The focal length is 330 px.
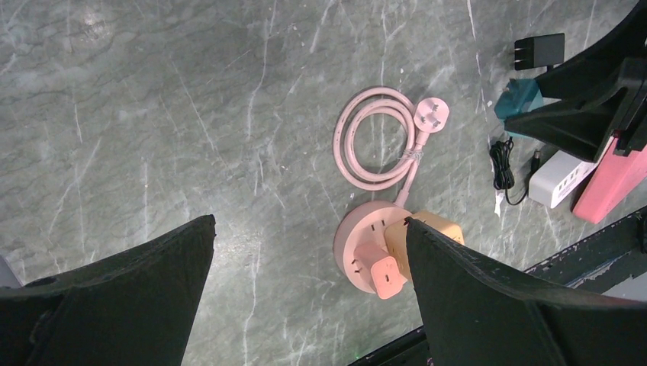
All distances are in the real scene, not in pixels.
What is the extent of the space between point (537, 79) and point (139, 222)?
1.308 ft

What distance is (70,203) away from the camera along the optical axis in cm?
28.3

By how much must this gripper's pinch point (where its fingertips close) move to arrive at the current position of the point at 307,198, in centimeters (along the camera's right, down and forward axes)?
(-1.0, -0.3, 20.1)

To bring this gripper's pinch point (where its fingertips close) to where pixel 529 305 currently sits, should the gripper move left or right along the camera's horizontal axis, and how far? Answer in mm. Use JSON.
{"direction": "right", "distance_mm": 45}

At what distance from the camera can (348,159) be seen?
0.351 m

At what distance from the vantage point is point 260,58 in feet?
1.006

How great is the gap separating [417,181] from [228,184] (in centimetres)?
21.5

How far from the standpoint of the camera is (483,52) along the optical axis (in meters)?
0.381

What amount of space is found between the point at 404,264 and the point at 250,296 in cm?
16.7

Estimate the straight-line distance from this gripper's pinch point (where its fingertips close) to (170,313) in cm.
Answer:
6.6

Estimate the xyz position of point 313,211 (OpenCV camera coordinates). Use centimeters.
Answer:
(-0.9, 2.9, 35.5)

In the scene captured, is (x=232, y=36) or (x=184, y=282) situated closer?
(x=184, y=282)

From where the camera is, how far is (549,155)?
0.446m

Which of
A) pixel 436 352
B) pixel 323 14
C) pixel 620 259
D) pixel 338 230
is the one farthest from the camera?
pixel 620 259

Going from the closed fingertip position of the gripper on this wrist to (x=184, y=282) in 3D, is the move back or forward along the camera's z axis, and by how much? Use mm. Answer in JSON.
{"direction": "back", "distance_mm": 33}

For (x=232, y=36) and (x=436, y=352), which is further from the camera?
(x=232, y=36)

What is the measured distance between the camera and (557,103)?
26.9 cm

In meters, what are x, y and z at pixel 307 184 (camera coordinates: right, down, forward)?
(-0.015, 0.000, 0.347)

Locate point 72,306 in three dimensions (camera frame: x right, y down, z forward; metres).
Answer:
(-0.050, 0.024, 0.064)

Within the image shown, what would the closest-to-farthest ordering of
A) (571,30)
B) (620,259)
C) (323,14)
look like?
(323,14)
(571,30)
(620,259)

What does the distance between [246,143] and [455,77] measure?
24.7cm

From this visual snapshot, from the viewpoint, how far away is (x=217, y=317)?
34.6 centimetres

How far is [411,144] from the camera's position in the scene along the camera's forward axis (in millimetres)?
363

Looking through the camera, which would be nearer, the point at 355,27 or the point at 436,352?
the point at 436,352

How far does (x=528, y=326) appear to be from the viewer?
0.061m

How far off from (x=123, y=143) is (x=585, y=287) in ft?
2.200

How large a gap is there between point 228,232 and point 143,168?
99 millimetres
